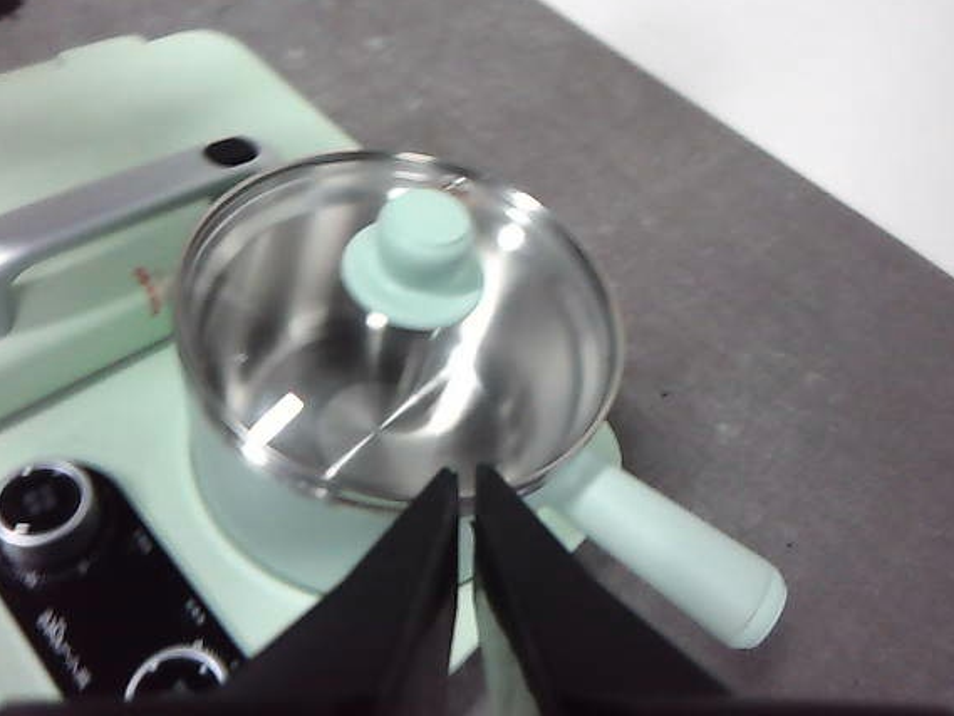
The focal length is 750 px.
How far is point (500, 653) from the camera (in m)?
0.096
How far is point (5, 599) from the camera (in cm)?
26.1
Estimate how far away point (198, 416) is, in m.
0.241
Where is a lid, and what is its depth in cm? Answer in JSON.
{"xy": [312, 359], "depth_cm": 33.5}
